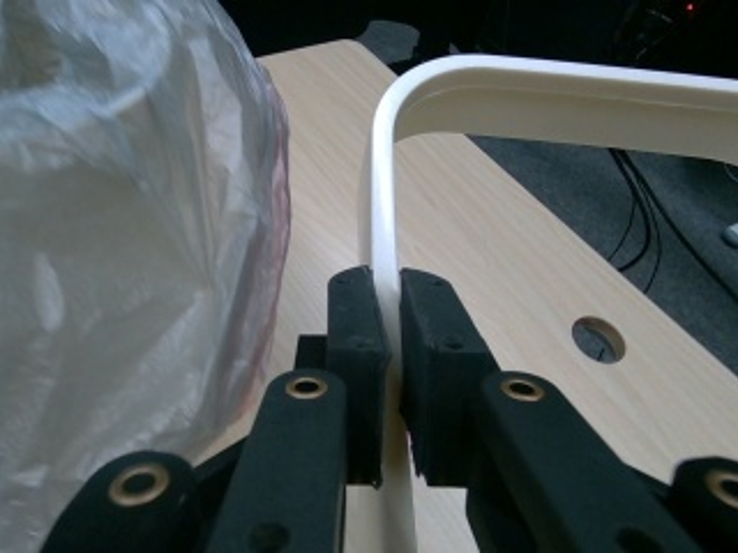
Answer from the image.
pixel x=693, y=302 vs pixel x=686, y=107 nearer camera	pixel x=686, y=107
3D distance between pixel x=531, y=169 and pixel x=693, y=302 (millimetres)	593
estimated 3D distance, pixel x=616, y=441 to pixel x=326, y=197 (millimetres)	348
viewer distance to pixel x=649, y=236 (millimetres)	1514
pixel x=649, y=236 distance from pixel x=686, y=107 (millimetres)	1519
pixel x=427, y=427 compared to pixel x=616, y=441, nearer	pixel x=427, y=427
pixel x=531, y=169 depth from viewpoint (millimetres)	1628
